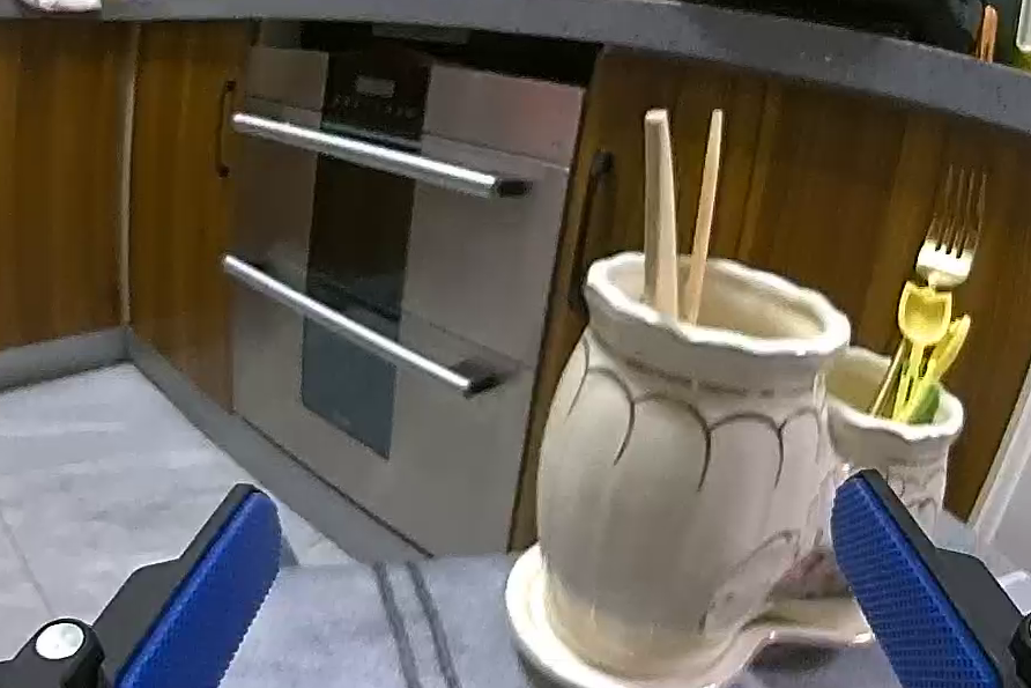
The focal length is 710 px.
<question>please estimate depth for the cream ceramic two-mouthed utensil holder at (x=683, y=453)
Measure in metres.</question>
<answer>I'd say 0.192 m.</answer>
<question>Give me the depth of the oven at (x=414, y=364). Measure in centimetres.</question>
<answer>75.7 cm.</answer>
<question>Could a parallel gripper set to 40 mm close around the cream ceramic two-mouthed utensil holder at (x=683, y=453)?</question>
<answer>No.</answer>
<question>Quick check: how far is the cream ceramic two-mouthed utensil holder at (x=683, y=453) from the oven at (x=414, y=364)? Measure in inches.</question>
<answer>It's about 23.5 in.</answer>
